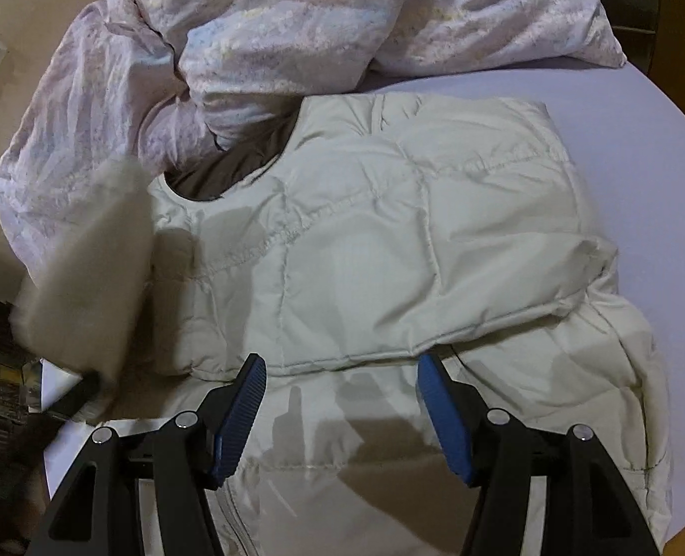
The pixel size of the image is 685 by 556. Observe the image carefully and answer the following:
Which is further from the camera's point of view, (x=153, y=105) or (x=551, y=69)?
(x=153, y=105)

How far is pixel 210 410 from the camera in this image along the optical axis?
0.079 meters

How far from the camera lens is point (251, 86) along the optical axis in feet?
0.921

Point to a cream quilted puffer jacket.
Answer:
(393, 234)

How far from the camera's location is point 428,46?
0.846 feet

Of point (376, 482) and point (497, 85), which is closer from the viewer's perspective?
point (376, 482)

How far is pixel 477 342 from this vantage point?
0.457 feet

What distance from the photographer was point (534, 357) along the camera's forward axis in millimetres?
122

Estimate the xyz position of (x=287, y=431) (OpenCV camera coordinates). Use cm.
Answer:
(-2.8, 7.6, 13.9)

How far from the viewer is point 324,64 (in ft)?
0.887

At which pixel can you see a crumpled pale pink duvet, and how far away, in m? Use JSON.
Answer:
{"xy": [223, 41], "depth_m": 0.244}

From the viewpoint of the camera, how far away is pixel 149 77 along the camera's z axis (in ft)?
0.882

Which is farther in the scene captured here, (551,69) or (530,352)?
(551,69)

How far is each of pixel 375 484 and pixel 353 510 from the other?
16 mm

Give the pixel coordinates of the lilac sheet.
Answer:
(668, 195)

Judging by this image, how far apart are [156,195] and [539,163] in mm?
387

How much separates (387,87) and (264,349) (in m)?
0.307

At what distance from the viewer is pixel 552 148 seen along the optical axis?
0.155 m

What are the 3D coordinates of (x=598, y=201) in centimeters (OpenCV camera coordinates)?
(20.4, -6.1, 17.8)

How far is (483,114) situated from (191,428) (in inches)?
10.46
